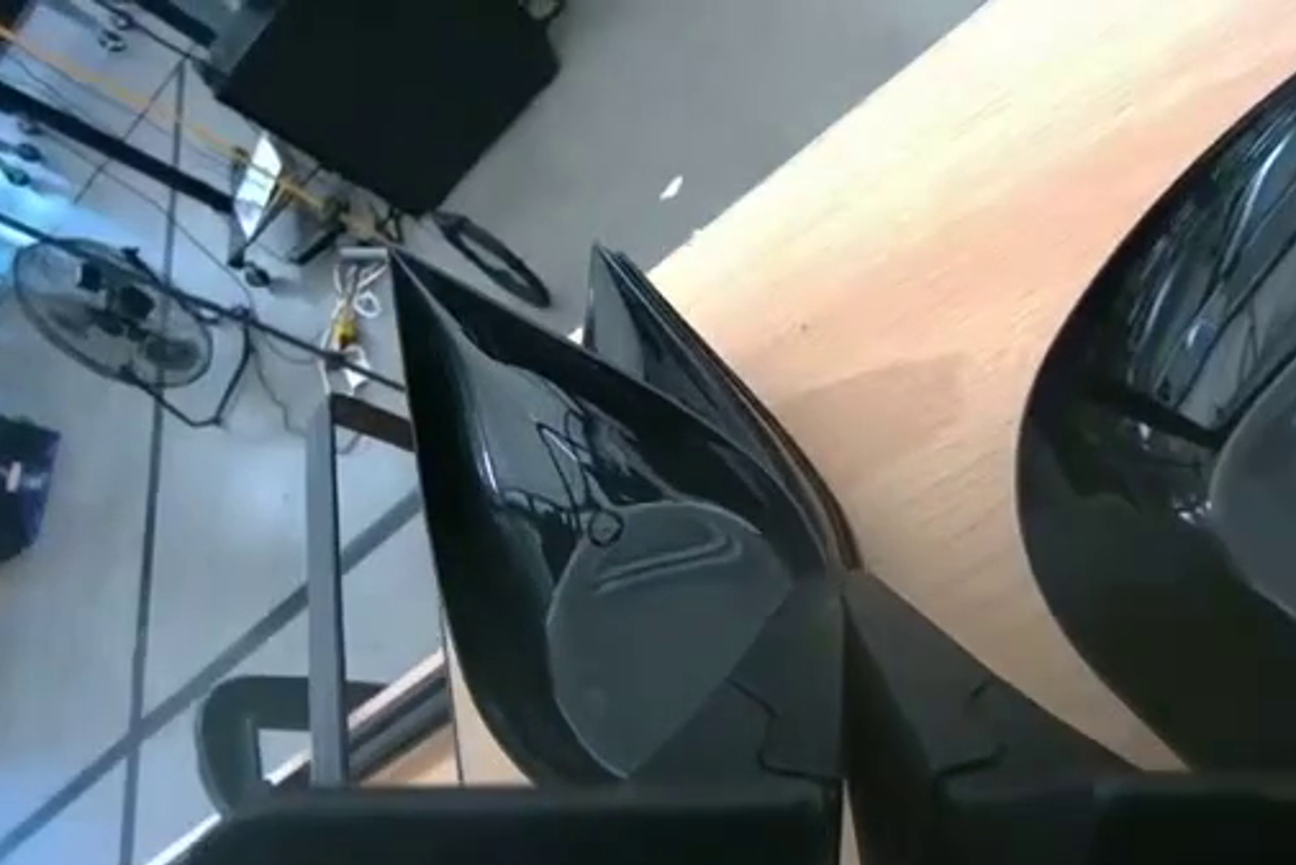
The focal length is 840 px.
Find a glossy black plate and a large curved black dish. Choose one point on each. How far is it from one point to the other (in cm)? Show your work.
Glossy black plate: pixel (586, 555), depth ~ 13.0 cm
Large curved black dish: pixel (1279, 386), depth ~ 10.1 cm
Difference across the image ~ 9.3 cm
Depth difference = 13.0 - 10.1 = 2.9 cm
Total distance = sqrt(difference across the image**2 + depth difference**2) = sqrt(9.3**2 + 2.9**2) = 9.7 cm
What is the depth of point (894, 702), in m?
0.07
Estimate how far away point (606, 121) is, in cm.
193.3
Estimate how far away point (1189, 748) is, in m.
0.09
